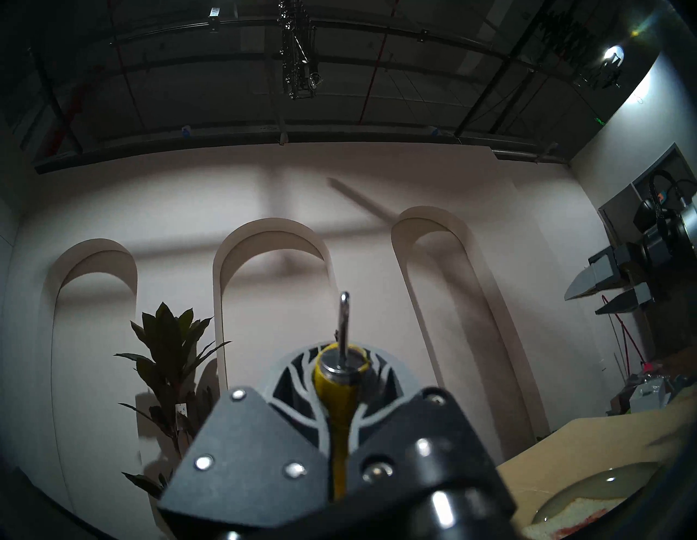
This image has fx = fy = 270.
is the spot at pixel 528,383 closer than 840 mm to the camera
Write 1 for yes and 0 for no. 0
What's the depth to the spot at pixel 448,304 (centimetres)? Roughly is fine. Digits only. 212
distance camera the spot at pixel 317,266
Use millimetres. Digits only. 2047
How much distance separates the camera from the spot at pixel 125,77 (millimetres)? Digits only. 1793
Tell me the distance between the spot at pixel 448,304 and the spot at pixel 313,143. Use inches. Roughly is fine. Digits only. 73
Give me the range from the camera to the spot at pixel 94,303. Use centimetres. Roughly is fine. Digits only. 160
